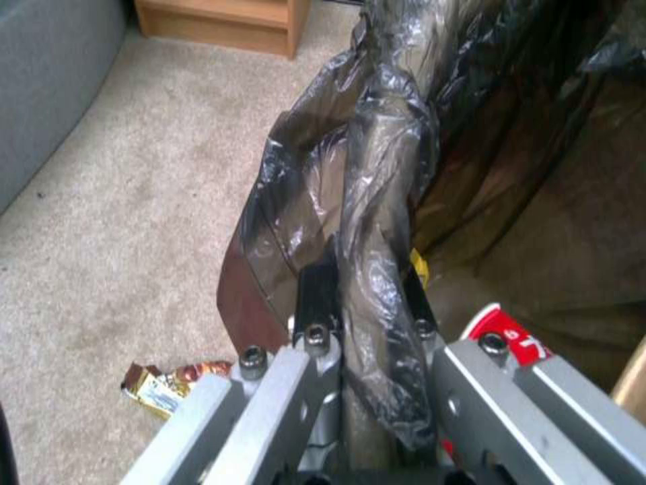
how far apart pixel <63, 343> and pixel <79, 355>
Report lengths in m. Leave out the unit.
0.026

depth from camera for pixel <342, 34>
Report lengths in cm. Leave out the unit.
92.7

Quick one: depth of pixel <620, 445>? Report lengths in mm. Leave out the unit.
67

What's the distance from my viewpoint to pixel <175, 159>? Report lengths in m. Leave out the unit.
0.606

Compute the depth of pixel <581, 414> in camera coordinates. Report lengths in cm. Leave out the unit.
7.3

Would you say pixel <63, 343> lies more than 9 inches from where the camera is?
Yes.

